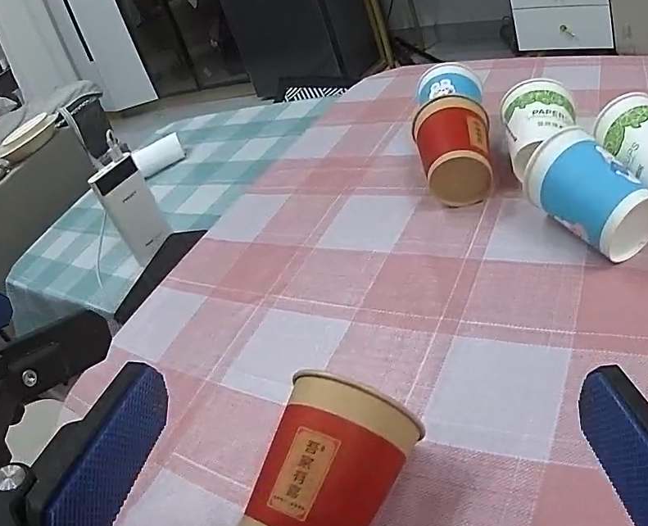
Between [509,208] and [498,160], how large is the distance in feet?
0.247

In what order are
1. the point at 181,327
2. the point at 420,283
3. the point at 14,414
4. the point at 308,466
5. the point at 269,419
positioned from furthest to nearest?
the point at 181,327, the point at 420,283, the point at 269,419, the point at 308,466, the point at 14,414

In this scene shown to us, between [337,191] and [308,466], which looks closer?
[308,466]

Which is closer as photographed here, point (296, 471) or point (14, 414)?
point (14, 414)

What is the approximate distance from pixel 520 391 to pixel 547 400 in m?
0.017

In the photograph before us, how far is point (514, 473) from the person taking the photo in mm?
226

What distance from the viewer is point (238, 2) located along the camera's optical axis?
1.948 m

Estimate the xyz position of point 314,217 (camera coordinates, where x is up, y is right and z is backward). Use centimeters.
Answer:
(4.2, -0.9, -47.1)

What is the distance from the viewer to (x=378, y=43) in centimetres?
206.0

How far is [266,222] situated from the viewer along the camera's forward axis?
1.620 feet

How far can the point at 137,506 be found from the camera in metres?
0.283

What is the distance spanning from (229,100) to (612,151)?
2.266m

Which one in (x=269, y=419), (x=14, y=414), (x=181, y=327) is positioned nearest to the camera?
(x=14, y=414)

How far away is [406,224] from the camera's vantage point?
41.6 centimetres

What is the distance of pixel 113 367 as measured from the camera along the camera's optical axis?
39.9 centimetres

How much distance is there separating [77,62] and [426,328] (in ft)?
10.986

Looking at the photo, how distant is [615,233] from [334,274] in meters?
0.212

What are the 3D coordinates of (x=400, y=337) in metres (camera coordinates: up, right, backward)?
(-0.049, 0.050, -0.326)

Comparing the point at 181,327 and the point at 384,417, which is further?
the point at 181,327

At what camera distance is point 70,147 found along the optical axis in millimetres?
1091

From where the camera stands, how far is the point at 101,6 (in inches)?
95.72

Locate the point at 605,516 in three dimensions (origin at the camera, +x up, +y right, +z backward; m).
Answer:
(-0.123, 0.129, -0.188)

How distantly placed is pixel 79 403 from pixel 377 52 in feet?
6.764
